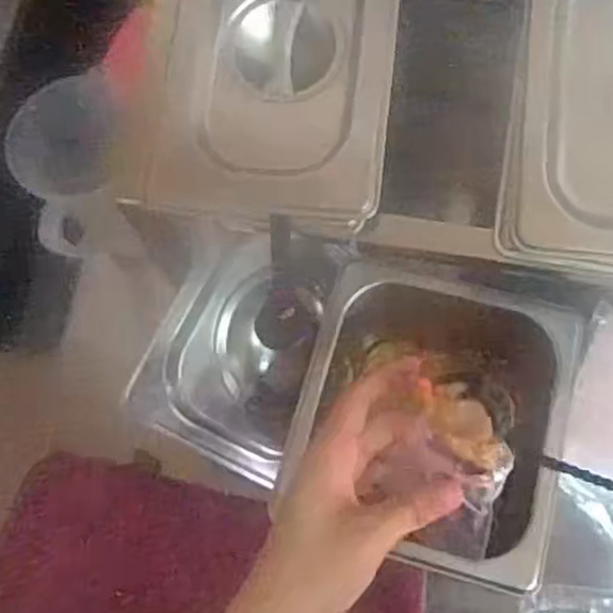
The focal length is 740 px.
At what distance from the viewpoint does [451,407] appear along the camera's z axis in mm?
330

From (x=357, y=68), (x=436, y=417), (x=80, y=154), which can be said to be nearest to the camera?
(x=436, y=417)

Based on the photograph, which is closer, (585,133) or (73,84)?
(585,133)

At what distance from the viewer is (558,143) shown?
347 mm

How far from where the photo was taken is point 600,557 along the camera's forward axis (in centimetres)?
49.3

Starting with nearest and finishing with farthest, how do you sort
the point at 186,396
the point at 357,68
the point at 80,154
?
the point at 357,68
the point at 186,396
the point at 80,154

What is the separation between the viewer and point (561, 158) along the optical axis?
0.347 meters

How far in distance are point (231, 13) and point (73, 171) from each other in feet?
0.729

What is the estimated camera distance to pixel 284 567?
329 millimetres

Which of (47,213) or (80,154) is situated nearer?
(47,213)

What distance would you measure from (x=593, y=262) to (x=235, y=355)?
240 millimetres

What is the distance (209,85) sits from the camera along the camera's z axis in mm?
372

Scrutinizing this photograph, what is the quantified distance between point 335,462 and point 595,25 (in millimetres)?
244

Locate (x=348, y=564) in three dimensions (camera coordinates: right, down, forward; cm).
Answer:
(1.8, 11.1, 33.0)

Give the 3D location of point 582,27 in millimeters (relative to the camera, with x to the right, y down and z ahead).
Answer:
(136, -137, 350)

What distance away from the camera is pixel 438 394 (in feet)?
1.074

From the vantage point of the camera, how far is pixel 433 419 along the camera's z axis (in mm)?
327

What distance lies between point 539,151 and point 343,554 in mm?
204

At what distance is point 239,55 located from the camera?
0.374 meters

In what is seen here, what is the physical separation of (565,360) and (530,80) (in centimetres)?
18.6

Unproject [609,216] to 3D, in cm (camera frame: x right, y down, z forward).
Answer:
(14.3, -4.2, 34.2)

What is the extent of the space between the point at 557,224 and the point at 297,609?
207 mm
